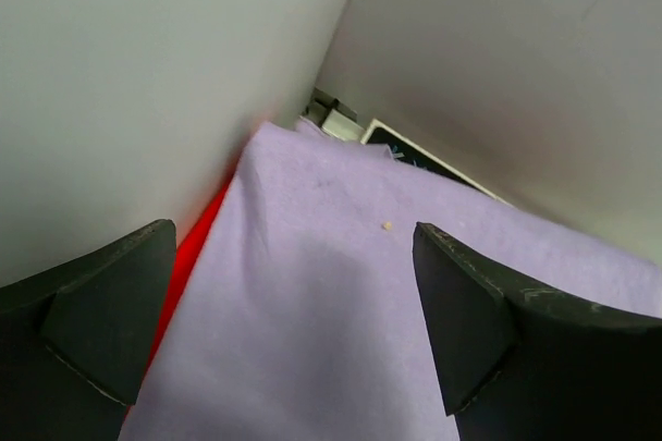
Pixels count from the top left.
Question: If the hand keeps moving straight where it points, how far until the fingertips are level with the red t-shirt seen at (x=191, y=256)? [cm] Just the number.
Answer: 2.1

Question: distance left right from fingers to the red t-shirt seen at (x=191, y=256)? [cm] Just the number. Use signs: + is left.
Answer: +5.1

